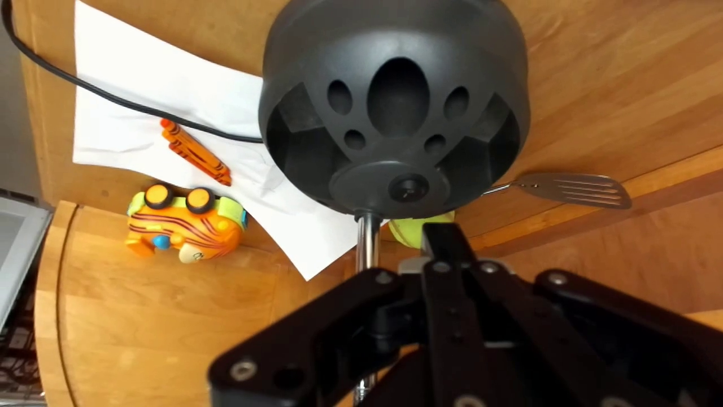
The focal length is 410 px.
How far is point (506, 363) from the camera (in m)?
0.090
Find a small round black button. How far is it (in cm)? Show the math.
Position in the image: (408, 187)
Opposite edges: (389, 193), (428, 184)
Size in the image = √((428 − 389)² + (193 − 184)²) = 40 px
Real size ≈ 2.2 cm
Distance = focal length × real size ÷ size in the image = 410 × 2.2 ÷ 40 = 22.6 cm
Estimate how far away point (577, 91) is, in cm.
28.0
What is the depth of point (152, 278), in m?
0.528
